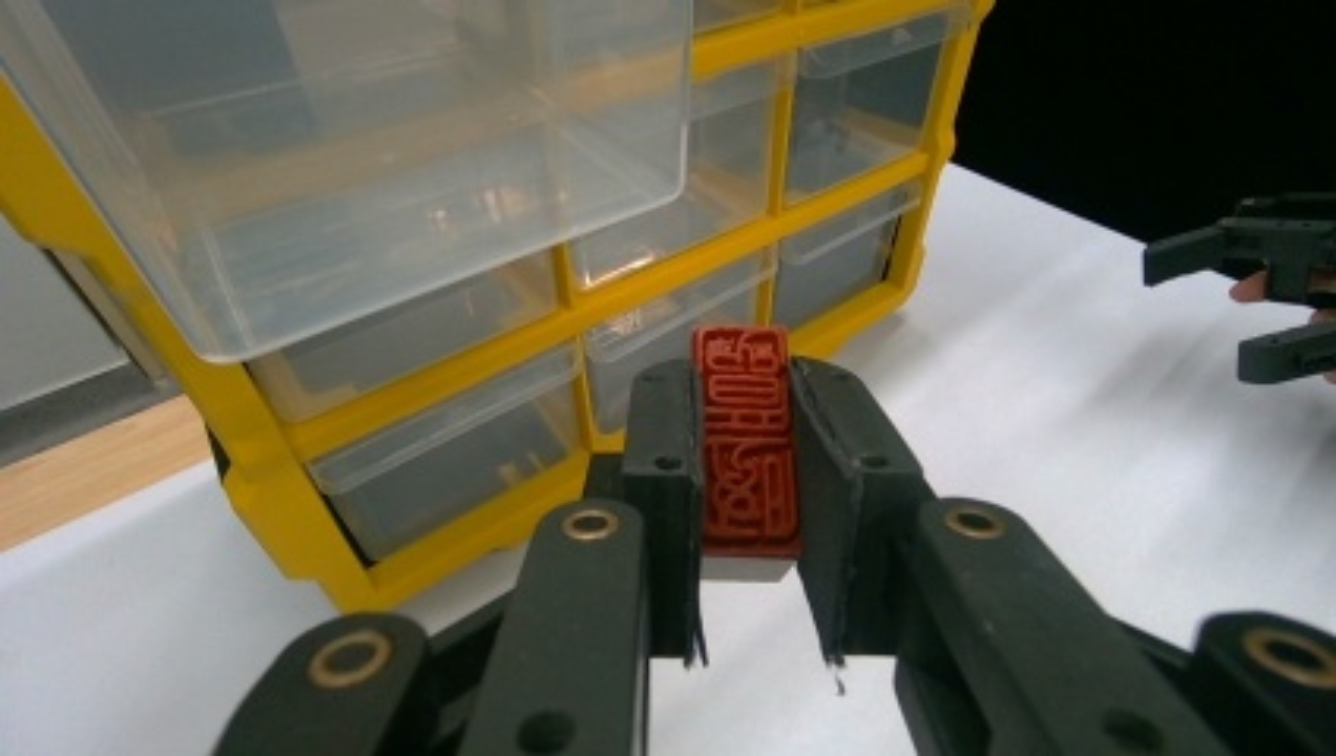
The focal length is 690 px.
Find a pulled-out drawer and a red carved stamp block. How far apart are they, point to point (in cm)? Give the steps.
Pulled-out drawer: at (379, 140), depth ≈ 12.6 cm
Red carved stamp block: at (745, 439), depth ≈ 9.8 cm
Offset across the image ≈ 8.3 cm
Depth offset = 12.6 − 9.8 = 2.8 cm
Total distance = √(offset across the image² + depth offset²) = √(8.3² + 2.8²) = 8.8 cm
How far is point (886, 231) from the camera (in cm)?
42.8
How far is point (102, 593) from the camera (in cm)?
33.1
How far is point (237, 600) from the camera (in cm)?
32.7
